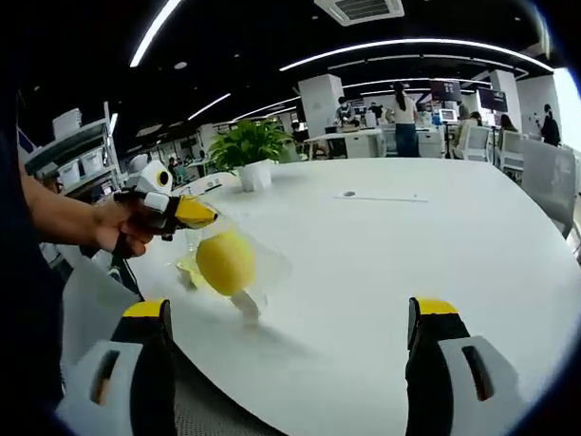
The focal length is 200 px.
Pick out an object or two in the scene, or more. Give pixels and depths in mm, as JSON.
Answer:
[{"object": "yellow block", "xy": [225, 262], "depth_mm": 209}, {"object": "worktop", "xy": [384, 264], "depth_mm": 306}]

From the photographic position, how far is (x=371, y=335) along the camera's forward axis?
19.9cm

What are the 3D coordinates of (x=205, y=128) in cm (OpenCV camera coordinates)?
(-283.6, -296.7, 578.0)

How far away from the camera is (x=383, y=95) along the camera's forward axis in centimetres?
536.9

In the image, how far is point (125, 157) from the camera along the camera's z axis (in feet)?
15.124

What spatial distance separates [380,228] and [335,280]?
0.583 ft

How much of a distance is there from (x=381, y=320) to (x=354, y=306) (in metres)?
0.045

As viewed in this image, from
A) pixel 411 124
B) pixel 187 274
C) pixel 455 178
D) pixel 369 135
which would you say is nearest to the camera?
pixel 187 274

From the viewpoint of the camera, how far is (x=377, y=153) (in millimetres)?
3019

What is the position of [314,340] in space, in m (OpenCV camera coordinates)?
(0.030, 0.153, 0.215)

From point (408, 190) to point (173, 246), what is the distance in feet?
2.482

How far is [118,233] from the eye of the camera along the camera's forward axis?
215mm

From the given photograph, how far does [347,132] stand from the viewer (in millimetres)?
3306

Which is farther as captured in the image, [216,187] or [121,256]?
[216,187]

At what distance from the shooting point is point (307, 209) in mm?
585

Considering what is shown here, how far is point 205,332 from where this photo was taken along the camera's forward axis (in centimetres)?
24.8

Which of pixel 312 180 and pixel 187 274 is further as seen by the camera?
pixel 312 180

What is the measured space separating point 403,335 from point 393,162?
0.881 m
